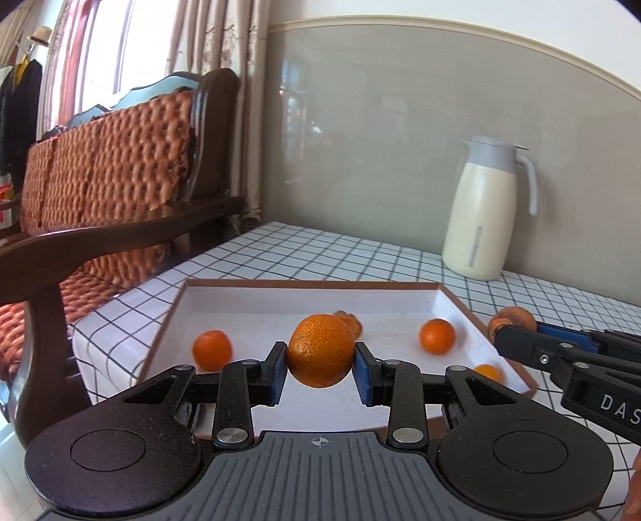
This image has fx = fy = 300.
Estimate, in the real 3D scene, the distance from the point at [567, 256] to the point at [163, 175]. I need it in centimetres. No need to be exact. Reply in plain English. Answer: Roughly 100 cm in a straight line.
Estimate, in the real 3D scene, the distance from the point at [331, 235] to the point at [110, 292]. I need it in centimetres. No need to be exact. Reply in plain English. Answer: Roughly 61 cm in a straight line.
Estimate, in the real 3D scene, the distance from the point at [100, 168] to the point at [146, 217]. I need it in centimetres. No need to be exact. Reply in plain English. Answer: Roughly 50 cm in a straight line.
